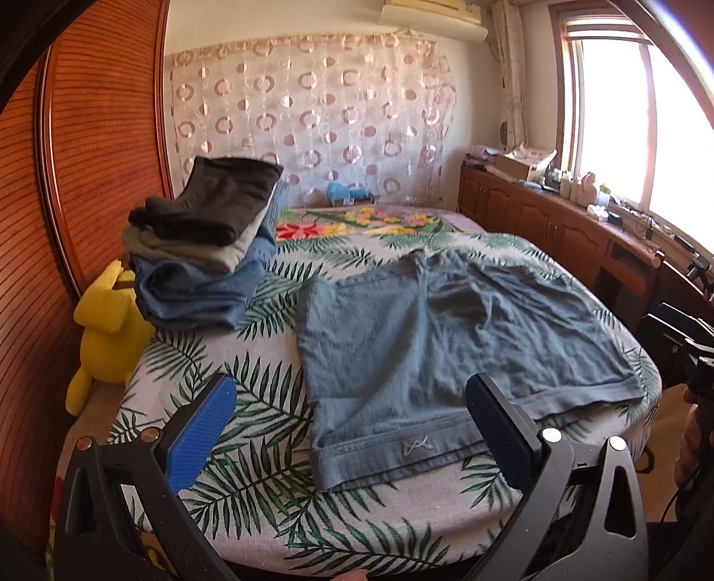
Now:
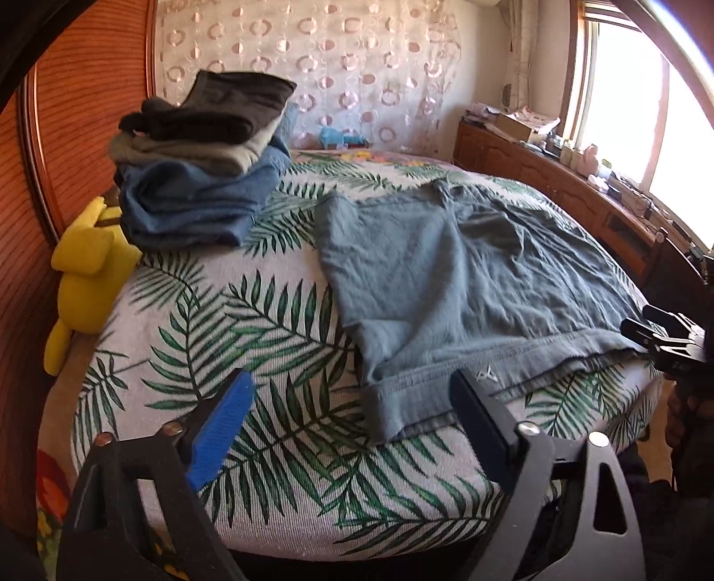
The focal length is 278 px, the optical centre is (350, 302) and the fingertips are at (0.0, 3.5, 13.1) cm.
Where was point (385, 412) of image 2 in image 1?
[324, 470]
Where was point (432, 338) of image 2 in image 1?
[371, 415]
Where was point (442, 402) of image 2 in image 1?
[377, 464]
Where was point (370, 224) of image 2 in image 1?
[345, 305]
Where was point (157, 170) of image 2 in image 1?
[162, 268]
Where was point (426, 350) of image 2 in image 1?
[365, 424]
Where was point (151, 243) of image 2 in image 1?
[162, 324]
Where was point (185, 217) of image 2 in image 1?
[188, 307]
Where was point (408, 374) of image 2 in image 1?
[346, 443]
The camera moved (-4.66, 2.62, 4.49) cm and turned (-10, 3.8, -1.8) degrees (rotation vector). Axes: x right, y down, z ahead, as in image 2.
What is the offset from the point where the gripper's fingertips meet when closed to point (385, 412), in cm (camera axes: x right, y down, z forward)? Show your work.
In image 1: (324, 470)
Lens distortion: too large to triangulate
Depth: about 12.4 cm
Right of the camera: about 1.7 cm
Down from the camera: about 5.2 cm
From the fingertips = (right, down, depth) - fingertips = (1.7, 5.2, 12.4) - (0.0, 3.5, 13.1) = (1.7, 1.7, -0.7) cm
Between the fingers? maybe
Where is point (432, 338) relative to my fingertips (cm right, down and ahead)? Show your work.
In image 1: (371, 415)
Lens distortion: small
Without the rotation = (371, 415) rotated by (10, -3.8, 1.8) degrees = (349, 362)
Parallax in x = 349 - 432 = -83 px
Pixels from centre = 349 - 350 = -1 px
Depth = (focal length * move right - pixels from centre * move ahead) / parallax = (278 * (-4.66) - (-1) * 4.49) / (-83) = (-1295.48 - (-4.49)) / (-83) = -1290.99 / (-83) = 15.6 cm
Right of the camera: about 4.8 cm
Down from the camera: about 2.1 cm
From the fingertips = (right, down, depth) - fingertips = (4.8, 2.1, 15.6) - (0.0, 3.5, 13.1) = (4.8, -1.4, 2.5) cm
Between the fingers? no
